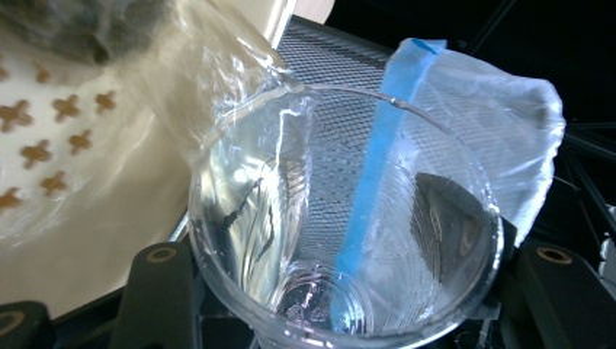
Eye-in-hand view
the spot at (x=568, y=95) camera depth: 116 cm.
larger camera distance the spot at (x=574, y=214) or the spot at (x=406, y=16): The spot at (x=406, y=16).
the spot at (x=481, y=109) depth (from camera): 20 cm.
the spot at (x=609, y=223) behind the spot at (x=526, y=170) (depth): 71 cm.
